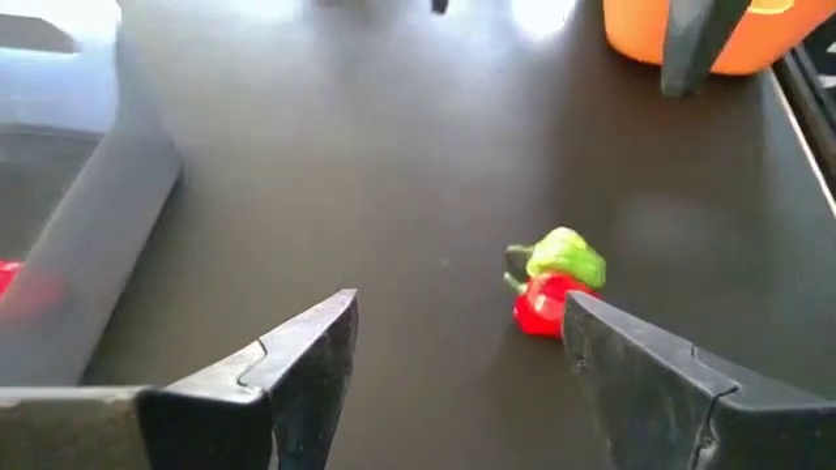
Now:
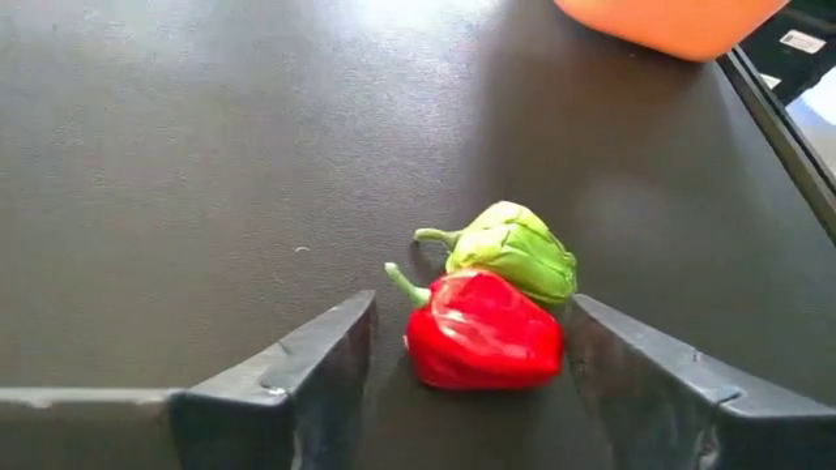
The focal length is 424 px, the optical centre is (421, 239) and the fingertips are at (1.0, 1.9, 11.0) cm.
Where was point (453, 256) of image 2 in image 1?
[530, 263]
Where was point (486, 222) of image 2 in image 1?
[548, 242]
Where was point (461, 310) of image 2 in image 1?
[545, 294]
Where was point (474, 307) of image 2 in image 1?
[553, 292]
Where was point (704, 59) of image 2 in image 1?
[750, 72]
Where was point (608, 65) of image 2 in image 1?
[652, 92]
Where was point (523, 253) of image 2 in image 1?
[570, 261]
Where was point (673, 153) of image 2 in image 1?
[705, 169]
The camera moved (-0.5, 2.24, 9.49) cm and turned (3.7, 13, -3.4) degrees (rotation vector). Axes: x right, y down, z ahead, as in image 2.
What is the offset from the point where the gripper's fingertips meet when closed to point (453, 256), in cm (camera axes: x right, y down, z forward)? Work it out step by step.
Match in image 1: (530, 263)
Lens distortion: small
With the camera's turn undone = (530, 263) rotated by (-3.7, -13, 3.4) degrees = (429, 293)
Shift in y = 293 - 256 = 37 px
Pixels from centre = 293 - 239 = 54 px
Depth = (focal length × move down - pixels from centre × move ahead) / shift = (424 × 2.24 - 54 × 9.49) / 37 = (949.76 - 512.46) / 37 = 437.3 / 37 = 11.8 cm
Right of the camera = (x - centre x) × depth / focal length = (453 - 421) × 11.8 / 424 = 0.9 cm
Down from the camera = (y - centre y) × depth / focal length = (256 - 239) × 11.8 / 424 = 0.5 cm
From the fingertips = (right, down, depth) - fingertips = (0.9, 0.5, 11.8) - (1.0, 1.9, 11.0) = (-0.1, -1.4, 0.8) cm
Between the fingers? maybe
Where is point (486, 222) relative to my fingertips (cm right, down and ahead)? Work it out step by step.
Match in image 1: (548, 242)
Lens distortion: small
With the camera's turn undone = (548, 242) rotated by (-3.7, -13, 3.4) degrees = (447, 273)
Shift in y = 273 - 222 = 51 px
Pixels from centre = 273 - 239 = 34 px
Depth = (focal length × move down - pixels from centre × move ahead) / shift = (424 × 2.24 - 34 × 9.49) / 51 = (949.76 - 322.66) / 51 = 627.1 / 51 = 12.3 cm
Right of the camera = (x - centre x) × depth / focal length = (486 - 421) × 12.3 / 424 = 1.9 cm
Down from the camera = (y - centre y) × depth / focal length = (222 - 239) × 12.3 / 424 = -0.5 cm
From the fingertips = (right, down, depth) - fingertips = (1.9, -0.5, 12.3) - (1.0, 1.9, 11.0) = (0.9, -2.4, 1.3) cm
Between the fingers? no
